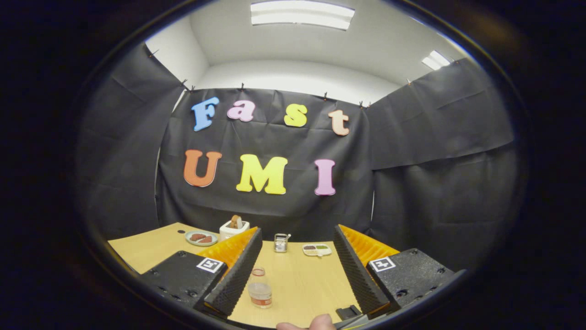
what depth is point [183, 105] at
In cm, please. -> 110.8 centimetres
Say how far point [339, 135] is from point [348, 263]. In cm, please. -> 119.8 centimetres
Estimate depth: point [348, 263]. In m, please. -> 0.093 metres
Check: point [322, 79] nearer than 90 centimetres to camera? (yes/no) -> no
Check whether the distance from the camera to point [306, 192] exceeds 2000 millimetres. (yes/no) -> no
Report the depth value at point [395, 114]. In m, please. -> 0.910 metres
